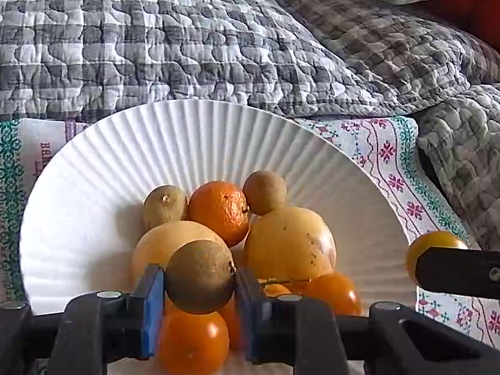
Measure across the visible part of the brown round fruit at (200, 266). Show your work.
Real size ≈ 2.6 cm
Endpoints: (200, 239), (200, 314)
Size in pixels = 314 − 239 = 75 px
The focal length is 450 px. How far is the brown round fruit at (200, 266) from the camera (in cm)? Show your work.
Distance = focal length × real size ÷ size in pixels = 450 × 2.6 ÷ 75 = 15.6 cm
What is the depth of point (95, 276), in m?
0.211
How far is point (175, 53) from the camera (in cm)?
32.4
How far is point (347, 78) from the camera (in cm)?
36.3
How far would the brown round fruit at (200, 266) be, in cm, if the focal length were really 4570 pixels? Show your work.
Distance = focal length × real size ÷ size in pixels = 4570 × 2.6 ÷ 75 = 158.4 cm
